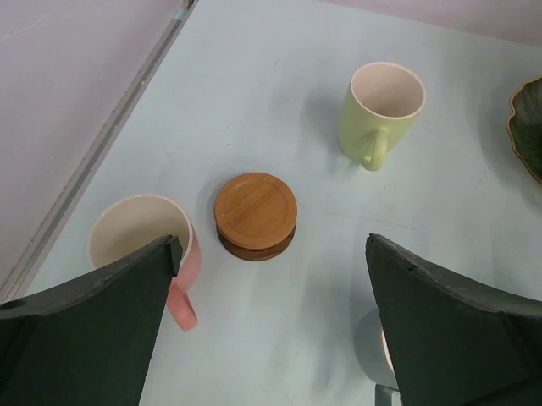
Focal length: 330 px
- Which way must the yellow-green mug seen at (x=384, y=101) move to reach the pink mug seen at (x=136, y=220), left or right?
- Left
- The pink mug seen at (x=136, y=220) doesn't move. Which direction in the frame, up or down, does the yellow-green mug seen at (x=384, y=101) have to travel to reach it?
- Down
